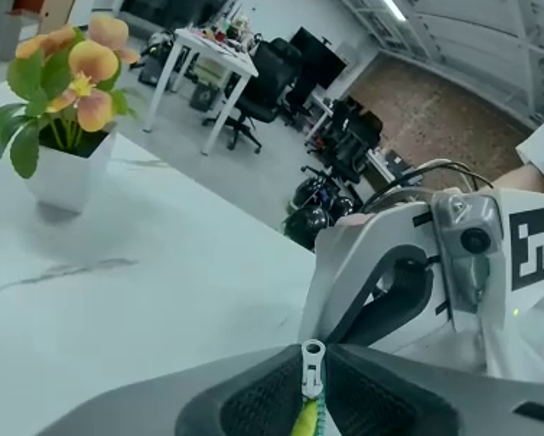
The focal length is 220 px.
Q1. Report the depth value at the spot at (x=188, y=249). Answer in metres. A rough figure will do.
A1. 0.22 m

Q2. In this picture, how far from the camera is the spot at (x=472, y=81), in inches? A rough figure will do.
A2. 86 in

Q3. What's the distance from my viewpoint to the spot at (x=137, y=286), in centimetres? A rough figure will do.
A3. 17 cm

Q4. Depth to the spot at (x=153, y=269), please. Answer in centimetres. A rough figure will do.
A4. 18 cm

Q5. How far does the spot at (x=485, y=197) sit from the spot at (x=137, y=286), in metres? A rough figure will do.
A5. 0.26 m

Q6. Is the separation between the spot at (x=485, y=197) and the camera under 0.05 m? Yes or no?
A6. no

